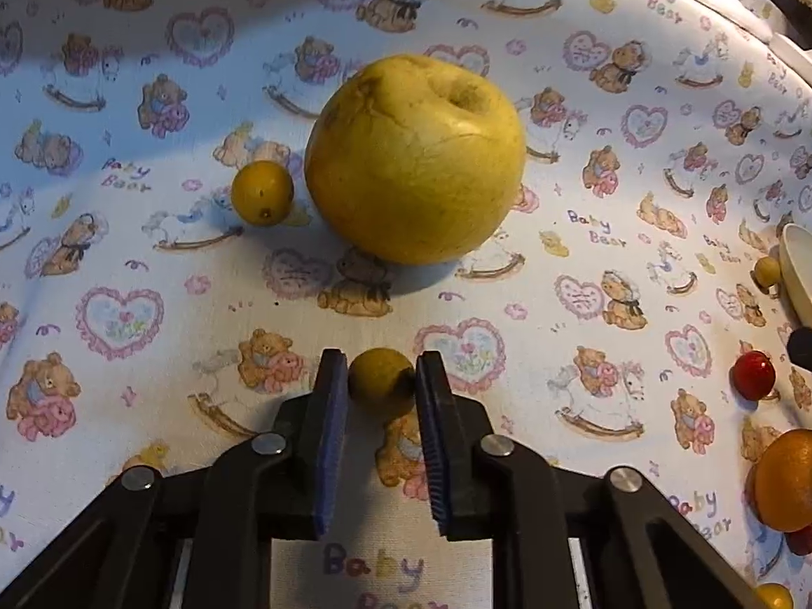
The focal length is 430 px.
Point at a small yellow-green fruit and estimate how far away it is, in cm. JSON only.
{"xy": [381, 382], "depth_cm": 12.1}
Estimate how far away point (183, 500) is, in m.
0.064
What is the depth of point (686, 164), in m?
0.246
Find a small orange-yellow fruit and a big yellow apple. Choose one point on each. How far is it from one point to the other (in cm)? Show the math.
Small orange-yellow fruit: pixel (261, 192), depth: about 17.3 cm
Big yellow apple: pixel (413, 158), depth: about 14.0 cm
Offset in the image plane: about 6.0 cm
Depth offset = 17.3 - 14.0 = 3.3 cm
Straight-line distance = sqrt(offset in the image plane^2 + depth offset^2) = sqrt(6.0^2 + 3.3^2) = 6.8 cm
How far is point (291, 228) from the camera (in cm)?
19.0
